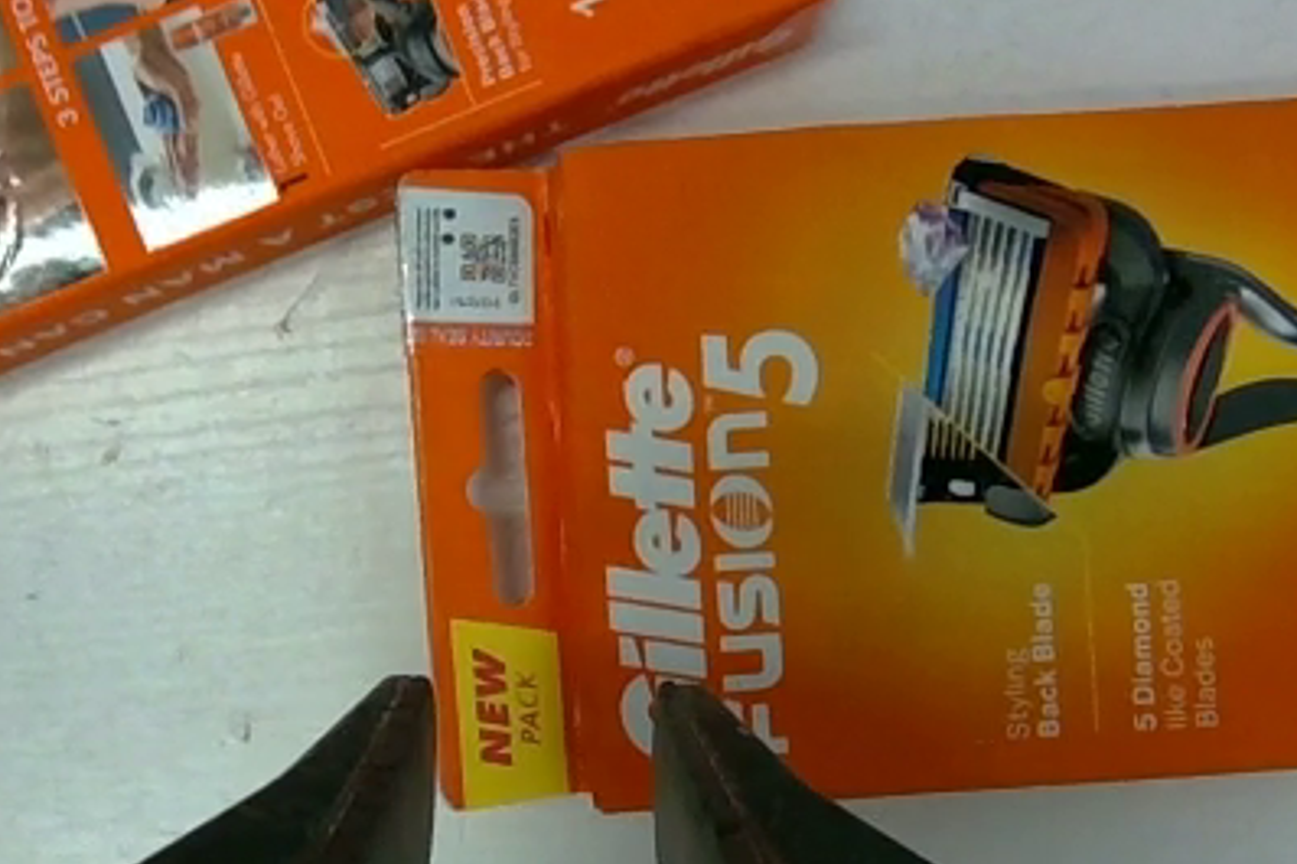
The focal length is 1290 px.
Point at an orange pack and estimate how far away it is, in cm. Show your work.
Position in the image: (1096, 448)
Opposite edges: (994, 122), (1036, 783)
Span in the image = √((1036 - 994)² + (783 - 122)²) = 662 px
Actual span ≈ 9.8 cm
Distance = focal length · actual span / span in the image = 1290 · 9.8 / 662 = 19.1 cm
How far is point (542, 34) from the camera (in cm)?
18.9
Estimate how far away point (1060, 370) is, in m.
0.189
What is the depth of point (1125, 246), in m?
0.187
